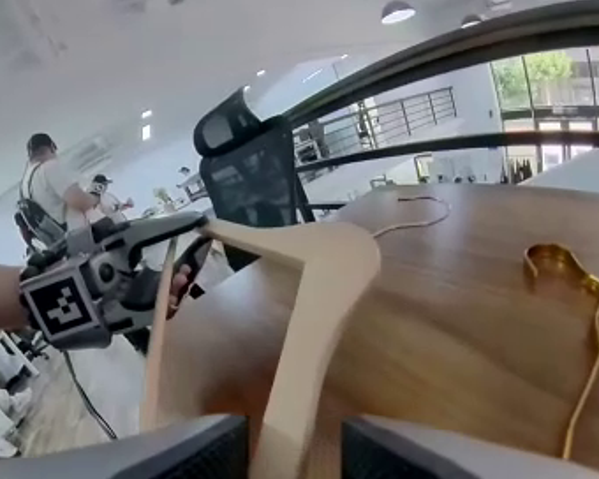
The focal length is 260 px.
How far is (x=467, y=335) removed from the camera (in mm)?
185

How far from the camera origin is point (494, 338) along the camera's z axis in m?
0.171

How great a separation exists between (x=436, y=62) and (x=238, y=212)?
83.7 cm

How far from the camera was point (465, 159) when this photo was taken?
21.486ft

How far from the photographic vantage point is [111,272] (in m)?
0.210

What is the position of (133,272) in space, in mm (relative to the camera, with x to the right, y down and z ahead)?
(-159, 27, 227)

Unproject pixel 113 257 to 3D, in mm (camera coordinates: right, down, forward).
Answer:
(-170, 12, 213)

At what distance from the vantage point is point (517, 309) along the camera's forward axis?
0.604 ft

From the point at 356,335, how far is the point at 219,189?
1.010 metres

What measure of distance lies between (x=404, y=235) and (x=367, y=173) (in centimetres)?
565.4

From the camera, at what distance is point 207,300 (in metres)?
0.439

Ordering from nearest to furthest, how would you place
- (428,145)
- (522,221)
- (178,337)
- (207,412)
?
(207,412) → (522,221) → (178,337) → (428,145)

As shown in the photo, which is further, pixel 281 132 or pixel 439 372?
pixel 281 132

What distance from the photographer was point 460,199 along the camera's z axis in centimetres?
41.4

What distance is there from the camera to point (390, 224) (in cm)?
42.9

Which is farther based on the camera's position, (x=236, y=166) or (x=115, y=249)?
(x=236, y=166)

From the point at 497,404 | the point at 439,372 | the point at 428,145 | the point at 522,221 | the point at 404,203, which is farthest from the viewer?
the point at 428,145

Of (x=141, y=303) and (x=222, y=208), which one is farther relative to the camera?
(x=222, y=208)

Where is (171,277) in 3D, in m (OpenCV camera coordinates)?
(-0.118, 0.033, 0.227)

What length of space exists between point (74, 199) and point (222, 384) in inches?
65.99

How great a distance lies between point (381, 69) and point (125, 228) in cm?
67.7

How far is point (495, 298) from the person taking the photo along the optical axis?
20.6 cm

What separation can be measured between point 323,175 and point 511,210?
507.5cm
